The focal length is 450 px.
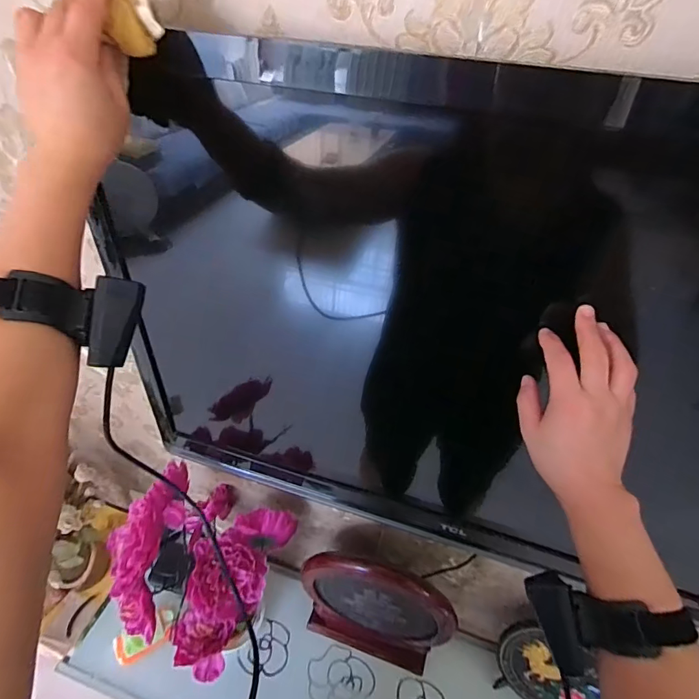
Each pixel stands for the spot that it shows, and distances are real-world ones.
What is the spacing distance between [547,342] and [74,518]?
85.7 centimetres

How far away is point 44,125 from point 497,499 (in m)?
1.245

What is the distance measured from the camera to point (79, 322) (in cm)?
33.3

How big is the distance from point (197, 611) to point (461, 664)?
1.811 ft

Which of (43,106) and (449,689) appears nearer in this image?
(43,106)

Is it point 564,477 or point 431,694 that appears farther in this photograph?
point 431,694

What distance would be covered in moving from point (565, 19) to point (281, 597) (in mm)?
1074

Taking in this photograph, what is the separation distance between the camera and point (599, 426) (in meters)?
0.371

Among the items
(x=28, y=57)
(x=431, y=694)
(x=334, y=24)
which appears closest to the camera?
(x=28, y=57)

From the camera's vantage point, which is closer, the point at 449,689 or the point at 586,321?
the point at 586,321

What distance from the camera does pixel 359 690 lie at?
885 millimetres

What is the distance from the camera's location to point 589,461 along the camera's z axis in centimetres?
36.5

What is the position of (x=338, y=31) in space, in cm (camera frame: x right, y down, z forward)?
(-1.0, -27.6, 38.8)

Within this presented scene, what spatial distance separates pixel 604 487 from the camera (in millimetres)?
361

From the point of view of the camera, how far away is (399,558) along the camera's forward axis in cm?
86.7

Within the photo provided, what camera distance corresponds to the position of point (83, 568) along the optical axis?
0.962 m

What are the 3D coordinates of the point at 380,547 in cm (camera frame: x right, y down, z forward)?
(6.0, 38.8, 87.7)

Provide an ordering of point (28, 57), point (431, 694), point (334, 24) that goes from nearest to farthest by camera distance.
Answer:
1. point (28, 57)
2. point (334, 24)
3. point (431, 694)

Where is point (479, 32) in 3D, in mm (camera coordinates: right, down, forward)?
(103, -251, 355)

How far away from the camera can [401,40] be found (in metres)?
0.377

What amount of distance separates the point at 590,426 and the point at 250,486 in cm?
69.4

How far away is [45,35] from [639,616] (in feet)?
2.002

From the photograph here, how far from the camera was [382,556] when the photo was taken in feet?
2.893
